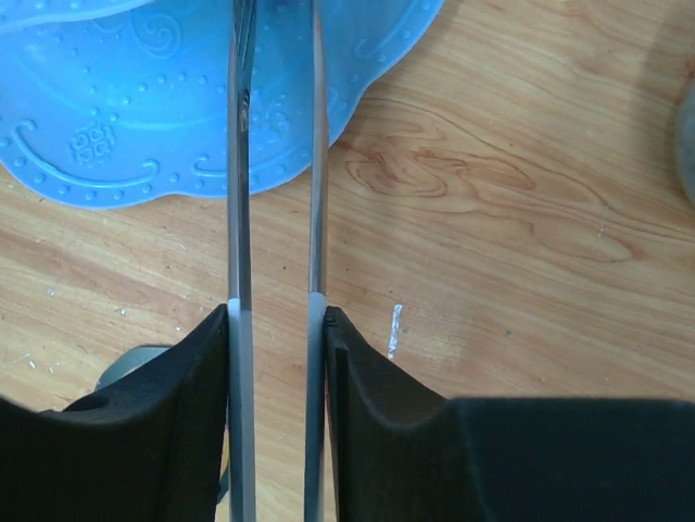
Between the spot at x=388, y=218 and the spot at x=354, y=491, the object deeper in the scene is the spot at x=388, y=218.
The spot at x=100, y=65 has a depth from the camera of 20.4 cm.
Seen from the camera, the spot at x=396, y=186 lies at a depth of 21.4 cm.
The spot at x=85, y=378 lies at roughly 22.5 cm from the camera.
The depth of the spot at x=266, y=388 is 22.4 cm.
